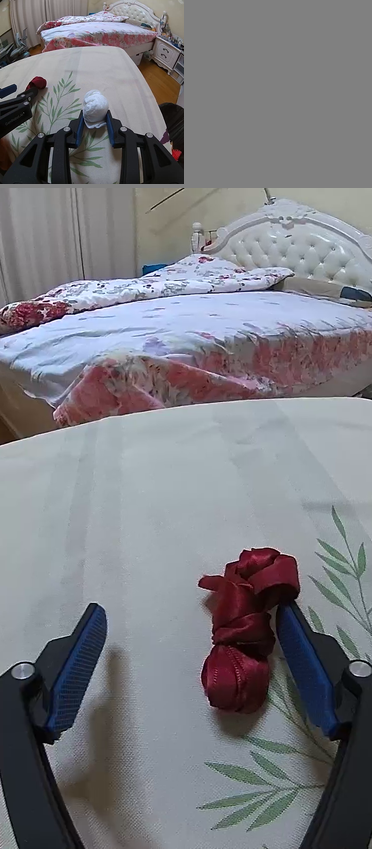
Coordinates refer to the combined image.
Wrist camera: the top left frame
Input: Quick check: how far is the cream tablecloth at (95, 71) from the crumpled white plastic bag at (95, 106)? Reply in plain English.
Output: Going straight from the cream tablecloth at (95, 71) to the crumpled white plastic bag at (95, 106) covers 11.3 cm.
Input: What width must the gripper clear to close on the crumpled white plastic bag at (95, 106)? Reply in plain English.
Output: The breadth of the crumpled white plastic bag at (95, 106) is about 3.1 cm.
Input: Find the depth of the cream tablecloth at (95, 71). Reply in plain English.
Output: In this image, the depth of the cream tablecloth at (95, 71) is roughly 19.0 cm.
